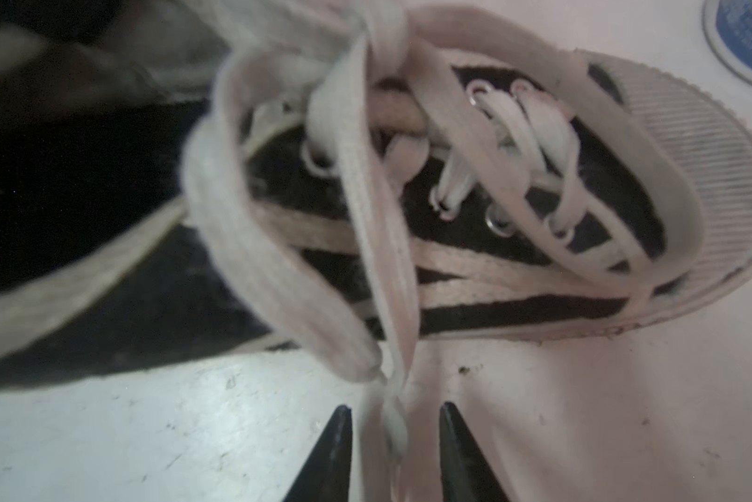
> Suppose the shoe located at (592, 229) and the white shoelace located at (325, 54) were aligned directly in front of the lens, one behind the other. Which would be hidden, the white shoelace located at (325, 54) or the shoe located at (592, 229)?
the shoe
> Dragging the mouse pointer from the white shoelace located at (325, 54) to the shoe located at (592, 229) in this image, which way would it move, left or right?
right
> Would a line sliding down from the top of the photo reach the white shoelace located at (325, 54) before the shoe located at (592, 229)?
yes
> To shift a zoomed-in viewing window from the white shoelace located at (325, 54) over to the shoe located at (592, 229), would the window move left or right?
right
